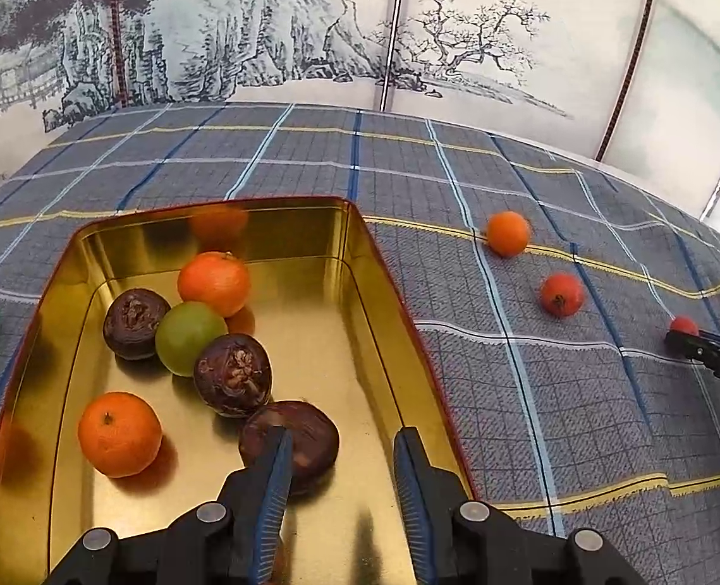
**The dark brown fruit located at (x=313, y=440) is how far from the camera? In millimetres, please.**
~148 millimetres

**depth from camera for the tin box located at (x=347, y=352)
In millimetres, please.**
~211 millimetres

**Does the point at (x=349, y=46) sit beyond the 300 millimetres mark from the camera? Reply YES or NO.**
YES

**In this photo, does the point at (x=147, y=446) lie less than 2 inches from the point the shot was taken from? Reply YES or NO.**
NO

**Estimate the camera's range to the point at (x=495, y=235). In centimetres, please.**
~29.1 centimetres

